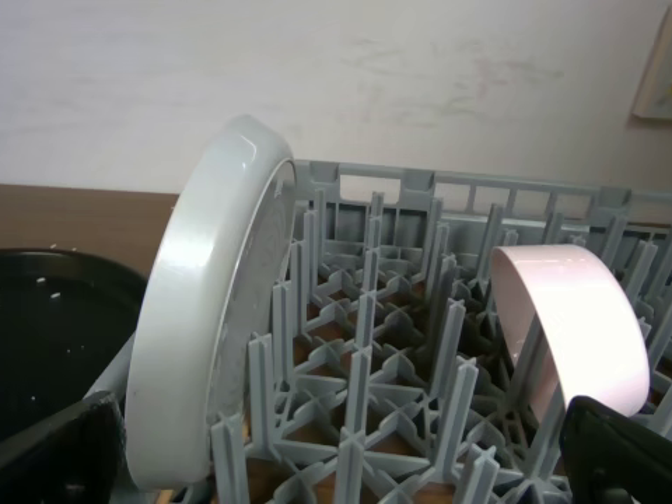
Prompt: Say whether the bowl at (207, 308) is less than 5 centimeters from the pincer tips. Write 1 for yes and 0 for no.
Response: 0

